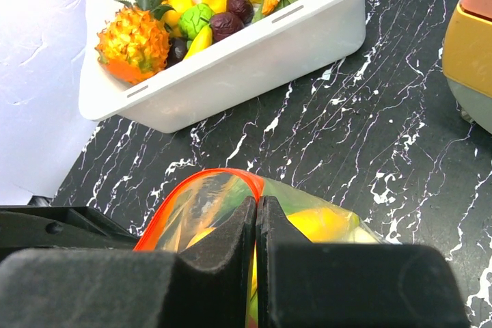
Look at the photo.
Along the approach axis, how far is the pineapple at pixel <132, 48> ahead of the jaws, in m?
approx. 0.315 m
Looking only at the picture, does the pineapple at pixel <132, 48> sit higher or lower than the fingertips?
higher
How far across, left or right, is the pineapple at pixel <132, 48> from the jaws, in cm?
left by 18.7 cm
